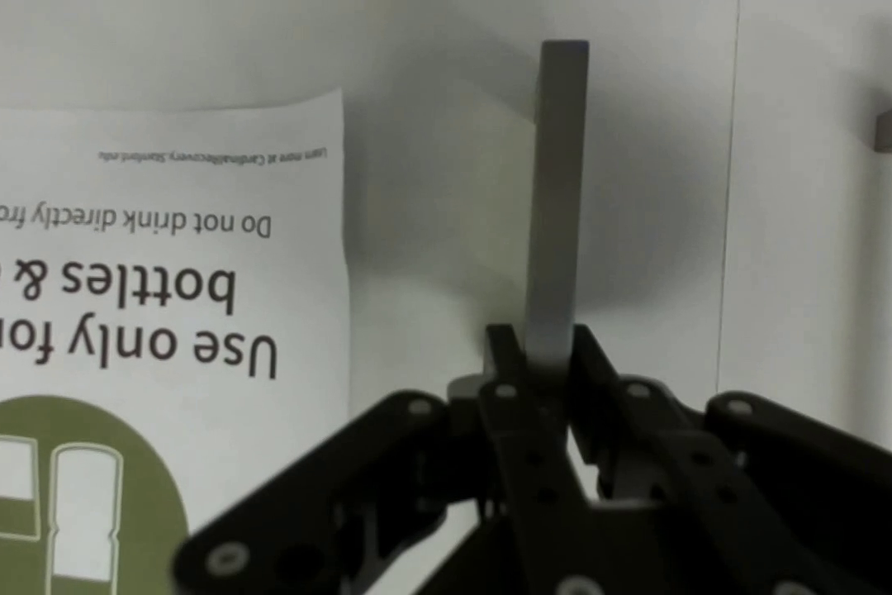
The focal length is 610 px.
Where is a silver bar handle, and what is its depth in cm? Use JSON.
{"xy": [556, 214], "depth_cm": 15.1}
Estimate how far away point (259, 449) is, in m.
0.202
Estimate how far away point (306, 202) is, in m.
0.203
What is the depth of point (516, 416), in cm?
11.7
